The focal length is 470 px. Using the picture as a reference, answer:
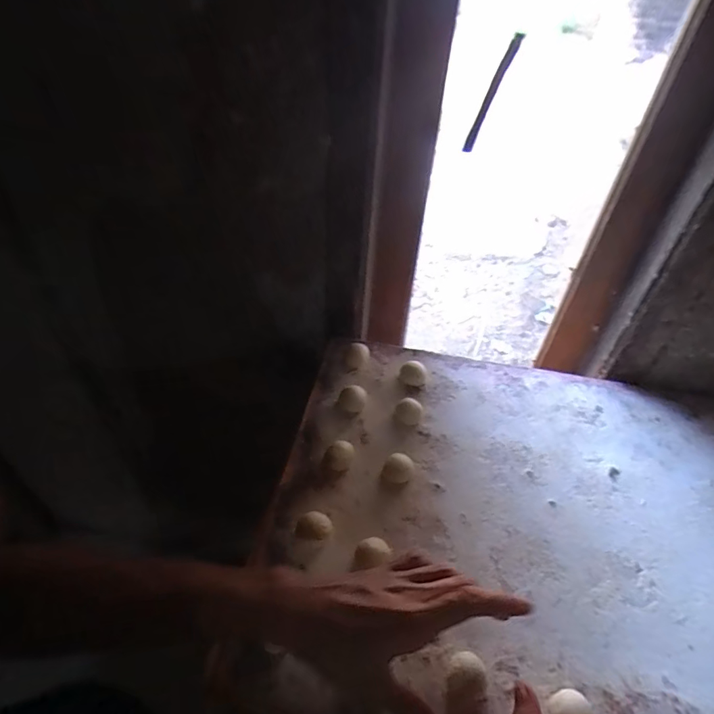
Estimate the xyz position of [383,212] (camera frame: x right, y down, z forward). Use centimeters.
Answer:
(3.4, -18.8, 61.3)

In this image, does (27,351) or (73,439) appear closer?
(27,351)

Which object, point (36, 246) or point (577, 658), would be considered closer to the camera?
point (577, 658)

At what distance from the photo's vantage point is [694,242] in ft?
1.61

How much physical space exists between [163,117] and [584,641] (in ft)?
2.16

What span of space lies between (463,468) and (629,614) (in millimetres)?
194

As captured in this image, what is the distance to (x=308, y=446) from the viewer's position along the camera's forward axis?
0.54m

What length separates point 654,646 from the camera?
0.41 metres

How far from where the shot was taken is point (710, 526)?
487mm

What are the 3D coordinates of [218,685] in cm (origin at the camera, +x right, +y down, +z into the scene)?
(-11.2, 26.5, 38.0)

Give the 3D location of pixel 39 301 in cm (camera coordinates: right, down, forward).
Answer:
(-58.8, -10.2, 87.1)

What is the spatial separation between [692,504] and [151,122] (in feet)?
2.36

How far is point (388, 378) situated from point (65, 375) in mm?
753

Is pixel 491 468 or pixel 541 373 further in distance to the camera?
pixel 541 373

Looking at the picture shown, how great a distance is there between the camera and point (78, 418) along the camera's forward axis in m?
1.05

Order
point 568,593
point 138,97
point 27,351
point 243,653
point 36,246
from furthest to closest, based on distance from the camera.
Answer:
1. point 27,351
2. point 36,246
3. point 138,97
4. point 568,593
5. point 243,653

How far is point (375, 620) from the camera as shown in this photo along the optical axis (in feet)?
1.05

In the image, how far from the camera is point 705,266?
1.664ft

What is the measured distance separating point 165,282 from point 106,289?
0.373 feet

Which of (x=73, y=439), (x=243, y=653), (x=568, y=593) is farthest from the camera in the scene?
(x=73, y=439)

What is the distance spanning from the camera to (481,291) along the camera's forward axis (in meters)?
2.47

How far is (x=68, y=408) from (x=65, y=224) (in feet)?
1.54

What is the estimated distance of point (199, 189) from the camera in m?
0.64
